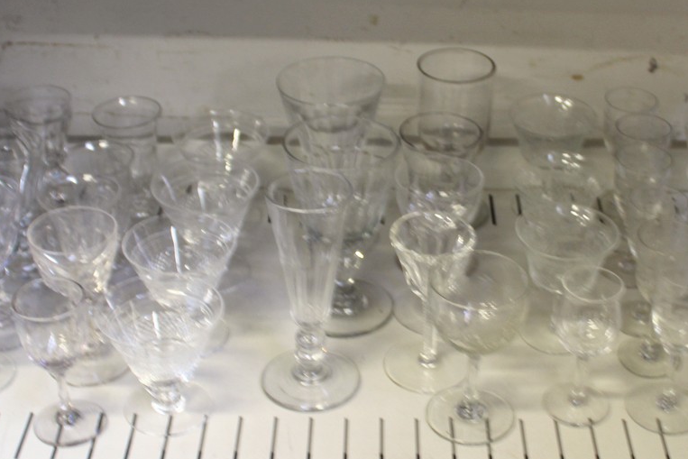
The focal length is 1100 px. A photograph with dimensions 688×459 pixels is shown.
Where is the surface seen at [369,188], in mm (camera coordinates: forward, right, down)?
(1273, 30, -47)

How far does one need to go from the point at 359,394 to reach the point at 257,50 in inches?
19.9

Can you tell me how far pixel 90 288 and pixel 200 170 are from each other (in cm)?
21

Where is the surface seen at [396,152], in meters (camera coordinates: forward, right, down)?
(1.30, 0.06, -0.09)

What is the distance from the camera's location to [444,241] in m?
1.23

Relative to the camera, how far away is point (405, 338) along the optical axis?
1.28 metres

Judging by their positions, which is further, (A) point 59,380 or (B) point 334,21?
(B) point 334,21

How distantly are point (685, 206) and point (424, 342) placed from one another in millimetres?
366

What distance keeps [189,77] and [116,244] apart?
32 centimetres

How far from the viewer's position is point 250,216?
148 cm

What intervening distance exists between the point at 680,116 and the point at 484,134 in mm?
299

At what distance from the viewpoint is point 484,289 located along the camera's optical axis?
48.6 inches

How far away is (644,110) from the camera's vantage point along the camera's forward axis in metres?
1.42

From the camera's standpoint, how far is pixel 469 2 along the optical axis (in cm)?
141

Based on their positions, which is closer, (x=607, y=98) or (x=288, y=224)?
(x=288, y=224)

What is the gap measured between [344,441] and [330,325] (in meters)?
0.19

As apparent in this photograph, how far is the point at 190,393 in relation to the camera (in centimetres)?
121

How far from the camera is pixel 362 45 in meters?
1.45

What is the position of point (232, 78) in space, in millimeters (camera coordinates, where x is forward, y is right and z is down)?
(1487, -146, -199)

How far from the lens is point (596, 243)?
49.6 inches

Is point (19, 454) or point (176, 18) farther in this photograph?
point (176, 18)
